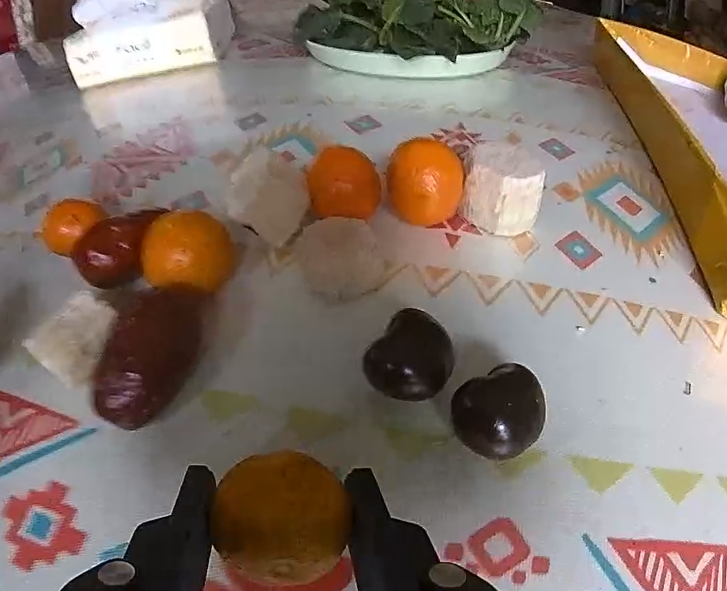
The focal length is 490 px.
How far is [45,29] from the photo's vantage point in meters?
0.761

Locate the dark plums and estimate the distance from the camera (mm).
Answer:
(409,354), 139 mm

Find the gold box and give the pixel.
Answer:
[705,186]

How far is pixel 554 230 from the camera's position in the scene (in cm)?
20.9

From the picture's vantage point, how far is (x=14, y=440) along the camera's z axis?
140mm

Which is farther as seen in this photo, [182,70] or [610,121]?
[182,70]

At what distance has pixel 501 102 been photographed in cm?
29.8

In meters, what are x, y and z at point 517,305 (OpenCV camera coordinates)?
(0.058, 0.003, 0.179)

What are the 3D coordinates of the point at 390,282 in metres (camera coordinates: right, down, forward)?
(0.010, -0.005, 0.188)

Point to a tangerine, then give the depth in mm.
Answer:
(280,512), 91 mm

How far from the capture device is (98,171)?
0.865 feet

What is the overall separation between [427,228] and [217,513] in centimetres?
14.9

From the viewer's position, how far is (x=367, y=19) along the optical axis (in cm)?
32.3

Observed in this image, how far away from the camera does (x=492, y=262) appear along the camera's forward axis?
0.640 ft

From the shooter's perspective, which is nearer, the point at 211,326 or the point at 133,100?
the point at 211,326

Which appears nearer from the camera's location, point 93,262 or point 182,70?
point 93,262

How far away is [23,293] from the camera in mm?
193

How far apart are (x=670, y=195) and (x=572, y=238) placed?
8.5cm

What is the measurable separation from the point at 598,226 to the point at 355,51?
0.203 metres

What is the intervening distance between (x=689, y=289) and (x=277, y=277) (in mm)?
181
